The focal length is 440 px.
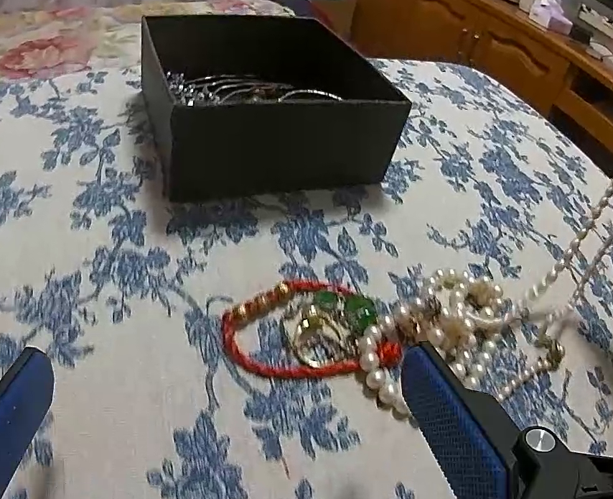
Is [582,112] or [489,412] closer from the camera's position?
[489,412]

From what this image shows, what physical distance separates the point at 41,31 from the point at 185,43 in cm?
104.0

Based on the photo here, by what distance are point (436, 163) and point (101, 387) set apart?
25.1cm

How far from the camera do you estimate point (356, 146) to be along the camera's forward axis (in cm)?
23.1

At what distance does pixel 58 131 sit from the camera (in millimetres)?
233

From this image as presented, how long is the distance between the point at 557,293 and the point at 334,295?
0.147m

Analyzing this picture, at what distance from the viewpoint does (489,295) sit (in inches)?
8.23

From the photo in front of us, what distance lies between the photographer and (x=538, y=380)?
189 mm

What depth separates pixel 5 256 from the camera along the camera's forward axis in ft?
0.543

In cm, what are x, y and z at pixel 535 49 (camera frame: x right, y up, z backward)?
(76.0, 60.5, -117.0)

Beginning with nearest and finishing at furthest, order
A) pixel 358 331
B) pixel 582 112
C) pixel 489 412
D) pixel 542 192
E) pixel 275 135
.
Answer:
pixel 489 412
pixel 358 331
pixel 275 135
pixel 542 192
pixel 582 112

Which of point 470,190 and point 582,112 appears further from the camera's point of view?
point 582,112

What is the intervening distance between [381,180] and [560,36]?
55.34 inches

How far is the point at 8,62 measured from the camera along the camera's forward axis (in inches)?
31.92

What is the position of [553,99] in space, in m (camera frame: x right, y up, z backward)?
(0.793, 0.443, -1.174)

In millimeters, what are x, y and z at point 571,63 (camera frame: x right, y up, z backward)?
(835, 532, -1082)

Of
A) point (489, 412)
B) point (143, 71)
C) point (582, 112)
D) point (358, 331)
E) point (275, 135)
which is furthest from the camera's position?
point (582, 112)

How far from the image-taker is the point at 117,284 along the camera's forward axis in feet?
0.567

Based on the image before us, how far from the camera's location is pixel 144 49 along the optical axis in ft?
0.776

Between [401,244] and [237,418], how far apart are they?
12.7 centimetres

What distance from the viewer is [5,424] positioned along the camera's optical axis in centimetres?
7.4

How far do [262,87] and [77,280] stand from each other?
180 mm

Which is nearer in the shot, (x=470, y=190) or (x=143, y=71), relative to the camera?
(x=143, y=71)
